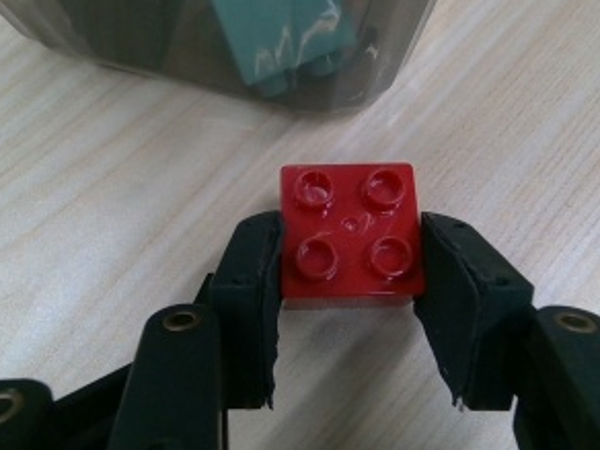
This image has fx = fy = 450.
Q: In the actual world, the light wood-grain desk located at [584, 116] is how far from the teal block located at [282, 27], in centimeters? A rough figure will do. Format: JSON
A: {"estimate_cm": 10}
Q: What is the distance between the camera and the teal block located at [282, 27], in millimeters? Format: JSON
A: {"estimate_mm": 99}
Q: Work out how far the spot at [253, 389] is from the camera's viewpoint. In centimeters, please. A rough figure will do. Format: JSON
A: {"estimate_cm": 8}
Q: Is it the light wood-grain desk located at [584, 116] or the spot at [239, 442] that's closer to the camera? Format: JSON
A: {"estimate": "spot at [239, 442]"}
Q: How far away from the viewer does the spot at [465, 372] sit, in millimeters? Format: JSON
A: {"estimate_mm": 75}
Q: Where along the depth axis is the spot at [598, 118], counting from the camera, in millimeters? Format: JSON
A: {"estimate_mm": 131}
